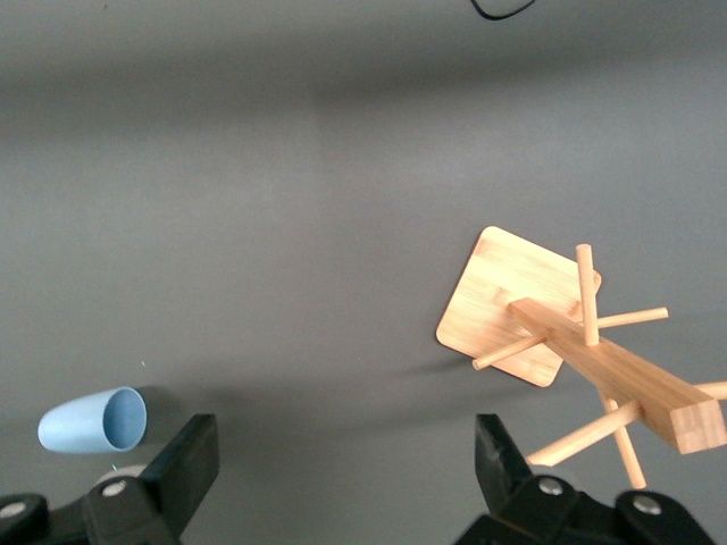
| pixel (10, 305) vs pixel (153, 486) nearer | Pixel (153, 486) |
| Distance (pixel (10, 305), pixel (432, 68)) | 650 millimeters |
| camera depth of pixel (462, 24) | 542 millimeters |
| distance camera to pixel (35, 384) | 607 millimeters |
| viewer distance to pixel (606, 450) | 571 millimeters |
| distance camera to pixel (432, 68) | 548 millimeters |
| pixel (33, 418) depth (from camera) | 610 millimeters |
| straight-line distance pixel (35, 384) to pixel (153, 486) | 646 millimeters |
